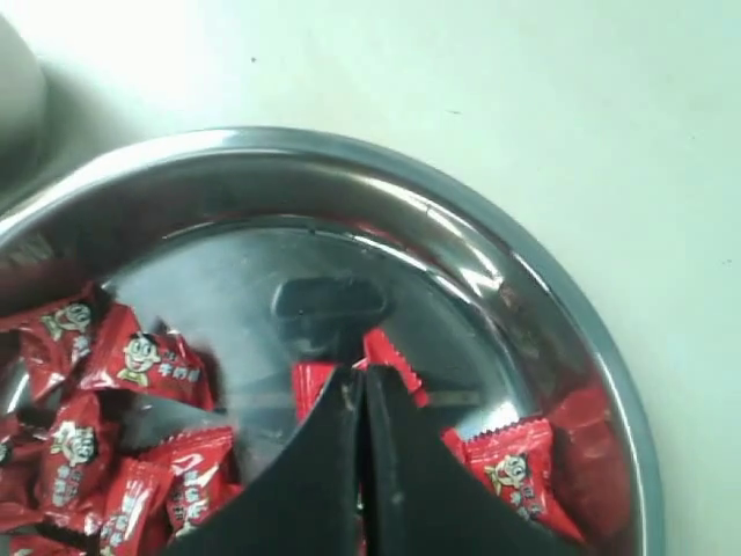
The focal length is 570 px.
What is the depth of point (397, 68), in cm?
20.7
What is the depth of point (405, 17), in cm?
20.9
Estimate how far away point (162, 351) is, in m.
0.178
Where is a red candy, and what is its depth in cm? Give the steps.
Position in the image: (132, 359)
Opposite edges: (96, 345), (202, 363)
Apparent size = sqrt((202 - 96)^2 + (363 - 345)^2) = 108 px
Physical size ≈ 3.3 cm
Depth = focal length * physical size / apparent size = 570 * 3.3 / 108 = 17.4 cm
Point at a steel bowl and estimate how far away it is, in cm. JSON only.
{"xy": [193, 222], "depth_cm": 19.5}
